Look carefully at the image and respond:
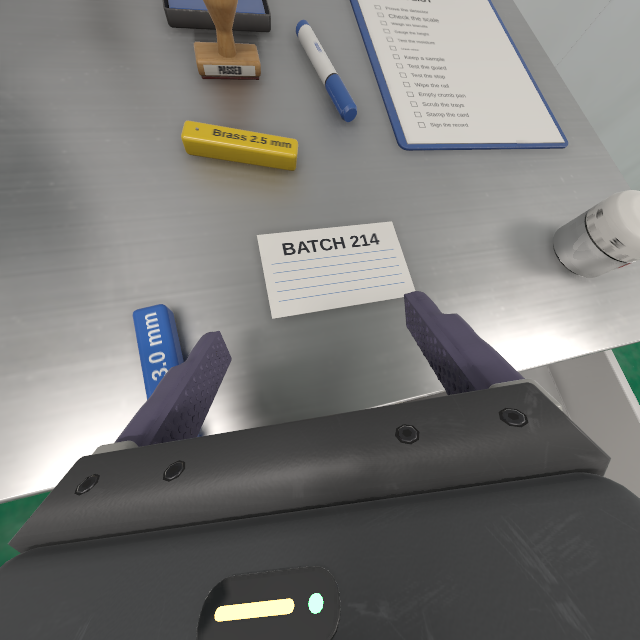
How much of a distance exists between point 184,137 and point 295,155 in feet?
0.310

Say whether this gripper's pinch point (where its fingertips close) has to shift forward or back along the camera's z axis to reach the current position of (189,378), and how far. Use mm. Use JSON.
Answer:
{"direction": "back", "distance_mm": 37}

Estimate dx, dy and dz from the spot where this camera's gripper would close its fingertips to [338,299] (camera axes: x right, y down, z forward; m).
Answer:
(0.019, -0.021, 0.078)

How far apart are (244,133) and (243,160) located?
21mm

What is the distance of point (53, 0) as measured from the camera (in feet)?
0.932

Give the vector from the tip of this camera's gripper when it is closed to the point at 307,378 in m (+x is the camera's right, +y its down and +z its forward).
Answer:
(-0.006, 0.040, 0.057)

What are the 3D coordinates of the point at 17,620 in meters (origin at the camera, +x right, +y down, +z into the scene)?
(-0.045, 0.045, 0.042)

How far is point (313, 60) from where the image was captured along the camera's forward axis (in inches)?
11.93

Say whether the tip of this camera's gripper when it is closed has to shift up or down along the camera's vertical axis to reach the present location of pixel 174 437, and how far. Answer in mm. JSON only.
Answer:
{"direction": "down", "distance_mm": 37}

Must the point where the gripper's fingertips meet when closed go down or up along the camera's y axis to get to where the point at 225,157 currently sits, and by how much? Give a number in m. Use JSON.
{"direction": "up", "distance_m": 0.152}

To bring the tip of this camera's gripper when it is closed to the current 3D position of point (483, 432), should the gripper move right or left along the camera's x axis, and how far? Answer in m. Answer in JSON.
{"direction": "right", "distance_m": 0.035}

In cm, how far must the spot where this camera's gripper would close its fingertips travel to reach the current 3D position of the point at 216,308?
10.0

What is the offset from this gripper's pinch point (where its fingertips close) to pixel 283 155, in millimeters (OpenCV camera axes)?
(-29, -151, 95)

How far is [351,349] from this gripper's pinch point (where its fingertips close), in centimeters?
7.8

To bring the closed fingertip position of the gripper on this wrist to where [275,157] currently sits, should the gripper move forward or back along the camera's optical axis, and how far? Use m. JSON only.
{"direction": "forward", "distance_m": 0.097}

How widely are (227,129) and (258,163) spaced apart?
0.117ft

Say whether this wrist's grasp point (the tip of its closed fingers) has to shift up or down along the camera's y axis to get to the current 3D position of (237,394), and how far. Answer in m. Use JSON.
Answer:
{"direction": "down", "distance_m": 0.049}

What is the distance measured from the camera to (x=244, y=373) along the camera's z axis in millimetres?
204

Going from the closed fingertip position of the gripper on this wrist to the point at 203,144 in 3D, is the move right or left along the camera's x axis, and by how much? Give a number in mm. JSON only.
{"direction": "left", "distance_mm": 97}

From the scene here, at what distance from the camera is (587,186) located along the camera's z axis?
12.83 inches
